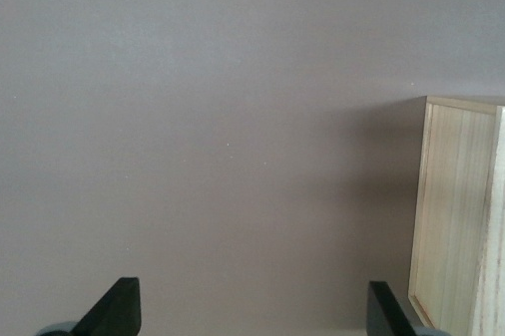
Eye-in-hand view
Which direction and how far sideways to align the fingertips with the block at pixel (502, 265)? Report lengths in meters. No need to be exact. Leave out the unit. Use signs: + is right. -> 0.26
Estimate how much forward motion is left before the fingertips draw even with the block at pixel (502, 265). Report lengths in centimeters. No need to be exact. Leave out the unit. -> 26
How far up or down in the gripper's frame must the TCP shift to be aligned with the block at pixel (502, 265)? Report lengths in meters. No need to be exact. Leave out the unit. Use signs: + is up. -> -0.08
